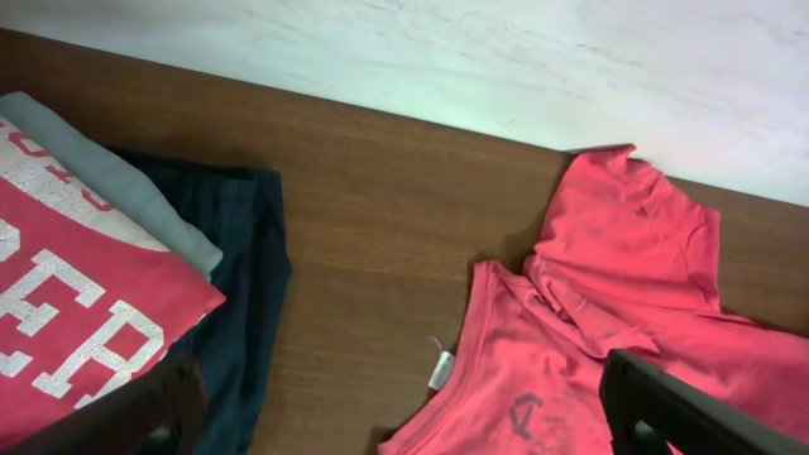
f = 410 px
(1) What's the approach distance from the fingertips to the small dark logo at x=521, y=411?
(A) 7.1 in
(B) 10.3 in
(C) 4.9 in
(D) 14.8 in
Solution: (A) 7.1 in
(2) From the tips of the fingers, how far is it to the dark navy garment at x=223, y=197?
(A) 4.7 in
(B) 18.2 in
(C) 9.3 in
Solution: (C) 9.3 in
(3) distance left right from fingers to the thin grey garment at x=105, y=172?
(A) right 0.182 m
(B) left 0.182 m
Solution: (B) left 0.182 m
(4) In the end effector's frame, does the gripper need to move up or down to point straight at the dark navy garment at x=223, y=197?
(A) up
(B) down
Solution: (B) down
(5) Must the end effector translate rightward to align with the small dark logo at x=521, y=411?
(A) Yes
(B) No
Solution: (A) Yes
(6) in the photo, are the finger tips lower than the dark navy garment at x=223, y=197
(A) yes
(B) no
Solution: (A) yes
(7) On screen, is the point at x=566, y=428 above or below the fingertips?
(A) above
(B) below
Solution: (B) below
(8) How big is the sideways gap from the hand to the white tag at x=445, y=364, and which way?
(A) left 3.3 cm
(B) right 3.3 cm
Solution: (B) right 3.3 cm
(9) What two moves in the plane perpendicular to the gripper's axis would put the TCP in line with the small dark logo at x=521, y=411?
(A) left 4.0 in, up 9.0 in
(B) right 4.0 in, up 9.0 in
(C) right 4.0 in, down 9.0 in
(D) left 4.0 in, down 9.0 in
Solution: (C) right 4.0 in, down 9.0 in
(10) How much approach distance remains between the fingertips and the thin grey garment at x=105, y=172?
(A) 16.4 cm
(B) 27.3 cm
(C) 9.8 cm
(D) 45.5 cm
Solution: (A) 16.4 cm
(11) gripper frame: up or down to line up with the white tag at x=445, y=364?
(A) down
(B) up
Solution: (A) down
